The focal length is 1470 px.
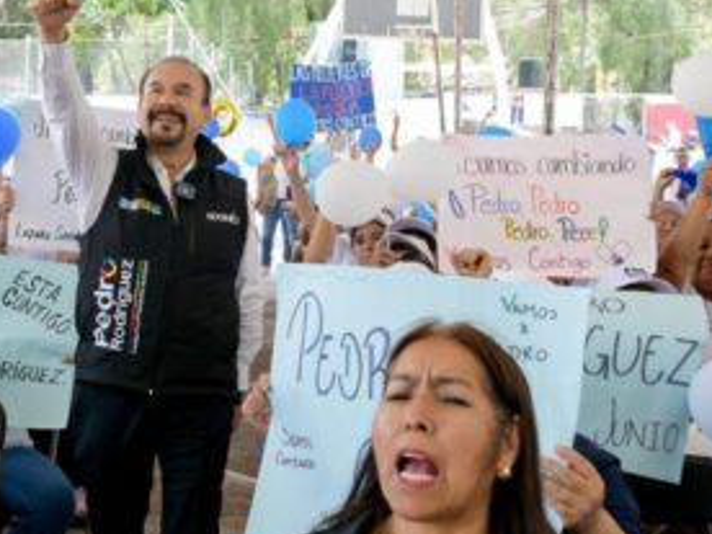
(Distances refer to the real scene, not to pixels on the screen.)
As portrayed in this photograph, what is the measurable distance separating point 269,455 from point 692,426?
4.68 feet

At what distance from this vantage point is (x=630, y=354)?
3.98 meters

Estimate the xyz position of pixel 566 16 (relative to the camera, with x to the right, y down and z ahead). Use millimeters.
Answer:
(5209, -6219, 36576)

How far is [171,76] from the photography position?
4.60m

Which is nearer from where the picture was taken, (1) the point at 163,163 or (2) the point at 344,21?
(1) the point at 163,163

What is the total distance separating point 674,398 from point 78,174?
1975mm

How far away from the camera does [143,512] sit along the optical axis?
466cm

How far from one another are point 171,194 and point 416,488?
2.42 meters

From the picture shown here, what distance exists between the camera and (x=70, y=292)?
4.73 metres

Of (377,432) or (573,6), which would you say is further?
(573,6)

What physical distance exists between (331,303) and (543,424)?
1.91 feet

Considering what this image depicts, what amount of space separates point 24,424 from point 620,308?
2.00 m

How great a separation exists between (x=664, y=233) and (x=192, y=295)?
7.46 ft

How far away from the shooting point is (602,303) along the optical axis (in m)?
4.03

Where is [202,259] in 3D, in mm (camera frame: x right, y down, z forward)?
(-488, -24, 4642)

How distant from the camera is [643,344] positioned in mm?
3970

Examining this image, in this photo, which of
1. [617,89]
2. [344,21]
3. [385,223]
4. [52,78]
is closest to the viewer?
[52,78]

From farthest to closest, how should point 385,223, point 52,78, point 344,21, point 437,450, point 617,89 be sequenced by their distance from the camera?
point 617,89 → point 344,21 → point 385,223 → point 52,78 → point 437,450

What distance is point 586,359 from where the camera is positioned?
3.98 meters

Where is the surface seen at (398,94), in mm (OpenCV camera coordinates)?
(674, -2753, 23335)

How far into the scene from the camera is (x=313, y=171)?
1187cm

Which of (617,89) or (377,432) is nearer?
(377,432)

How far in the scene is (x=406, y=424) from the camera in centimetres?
241
